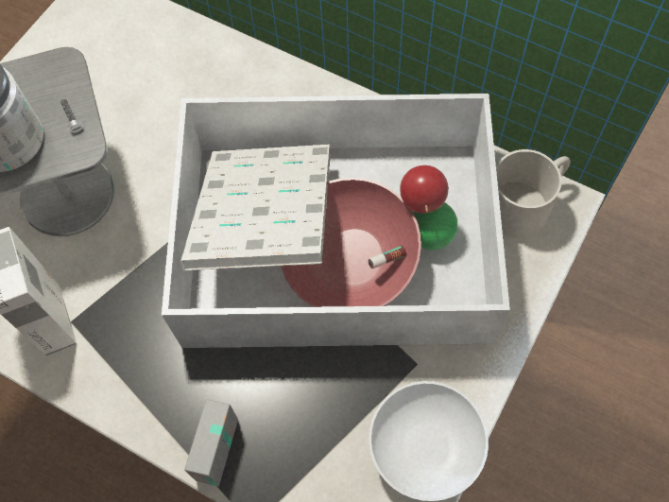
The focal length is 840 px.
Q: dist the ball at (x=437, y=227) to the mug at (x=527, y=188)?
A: roughly 0.174 m
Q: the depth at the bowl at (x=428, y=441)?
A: Its depth is about 1.017 m.
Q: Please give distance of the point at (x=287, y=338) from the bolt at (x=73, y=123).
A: They're about 0.363 m apart.
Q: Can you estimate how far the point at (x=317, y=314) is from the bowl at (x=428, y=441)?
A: Around 0.211 m, point to point.
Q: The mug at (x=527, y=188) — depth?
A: Close to 1.159 m.
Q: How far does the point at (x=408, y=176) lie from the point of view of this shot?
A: Roughly 1.033 m.
